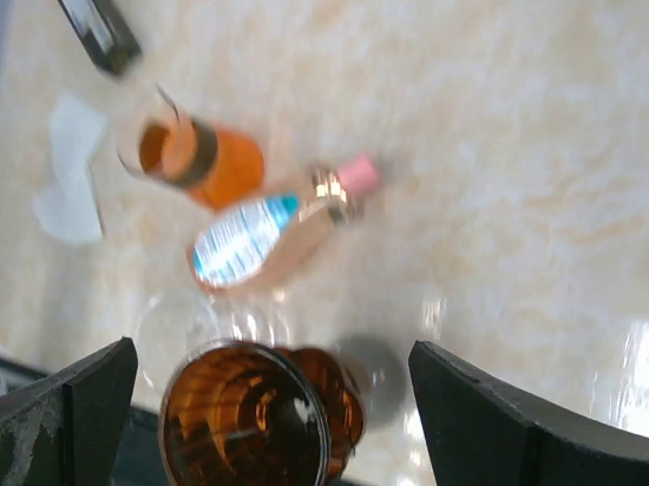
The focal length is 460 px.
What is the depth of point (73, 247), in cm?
62.4
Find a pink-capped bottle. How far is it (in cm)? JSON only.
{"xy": [259, 238], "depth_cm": 43.0}
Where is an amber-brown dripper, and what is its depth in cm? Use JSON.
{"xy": [262, 424], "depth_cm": 31.7}
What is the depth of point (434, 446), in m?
0.13
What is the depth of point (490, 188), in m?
0.39
